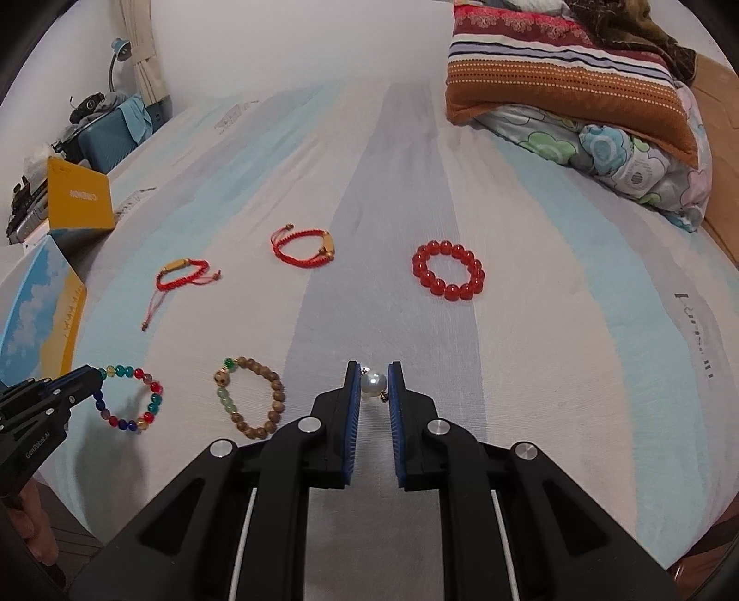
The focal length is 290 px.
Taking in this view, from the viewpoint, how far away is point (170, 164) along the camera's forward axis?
0.55 meters

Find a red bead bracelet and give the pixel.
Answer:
(449, 271)

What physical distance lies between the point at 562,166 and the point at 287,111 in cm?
78.2

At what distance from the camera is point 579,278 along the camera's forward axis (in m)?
0.26

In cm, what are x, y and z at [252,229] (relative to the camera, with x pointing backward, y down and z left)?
(-31.6, -8.7, 15.2)

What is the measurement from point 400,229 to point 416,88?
0.81 m

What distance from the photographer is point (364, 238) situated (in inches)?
11.77

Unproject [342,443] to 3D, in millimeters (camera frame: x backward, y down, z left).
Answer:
(-74, 41, 10)

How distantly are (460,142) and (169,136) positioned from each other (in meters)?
0.99

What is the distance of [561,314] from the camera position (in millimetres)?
229

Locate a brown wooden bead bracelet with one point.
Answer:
(252,398)

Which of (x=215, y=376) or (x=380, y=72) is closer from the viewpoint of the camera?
(x=215, y=376)

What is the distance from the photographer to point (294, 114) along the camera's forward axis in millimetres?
667

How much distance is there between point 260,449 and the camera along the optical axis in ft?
0.24

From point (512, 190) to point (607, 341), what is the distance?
285 mm

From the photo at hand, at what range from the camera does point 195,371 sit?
0.641 feet

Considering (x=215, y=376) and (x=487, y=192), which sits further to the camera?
(x=487, y=192)

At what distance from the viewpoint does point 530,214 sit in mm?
344

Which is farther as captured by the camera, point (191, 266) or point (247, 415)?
point (191, 266)
